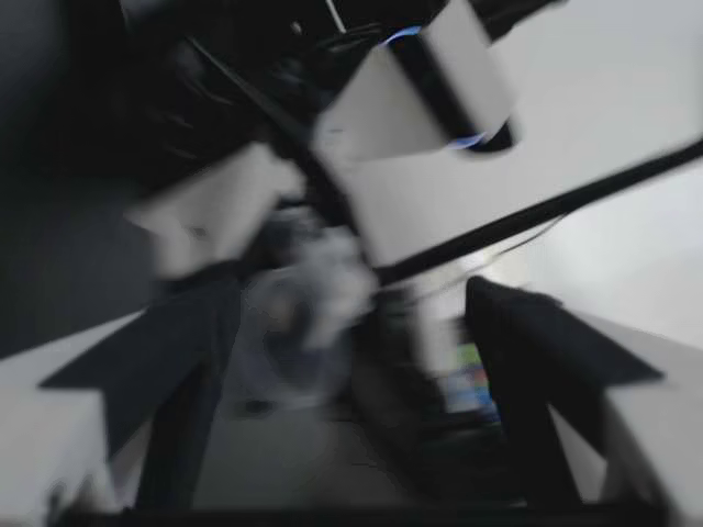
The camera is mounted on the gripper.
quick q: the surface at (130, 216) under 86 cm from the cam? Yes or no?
Yes.
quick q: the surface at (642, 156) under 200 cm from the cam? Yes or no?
Yes.
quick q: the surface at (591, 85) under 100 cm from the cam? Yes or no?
Yes.
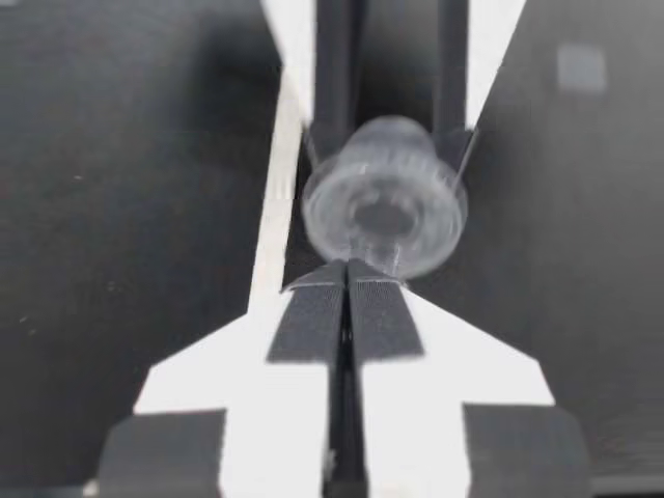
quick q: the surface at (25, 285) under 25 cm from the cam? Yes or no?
Yes.
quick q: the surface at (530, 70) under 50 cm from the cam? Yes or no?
Yes.
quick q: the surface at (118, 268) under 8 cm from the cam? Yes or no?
No.
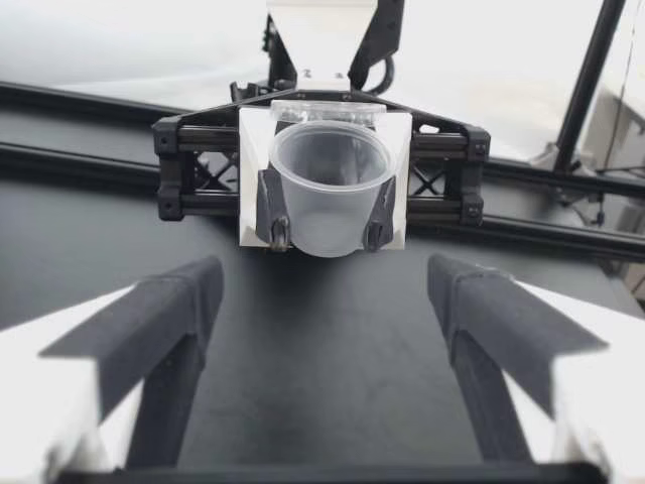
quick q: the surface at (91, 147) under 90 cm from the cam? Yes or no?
Yes.
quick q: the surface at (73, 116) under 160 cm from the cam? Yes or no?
Yes.
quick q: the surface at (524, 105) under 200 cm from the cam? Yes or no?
Yes.
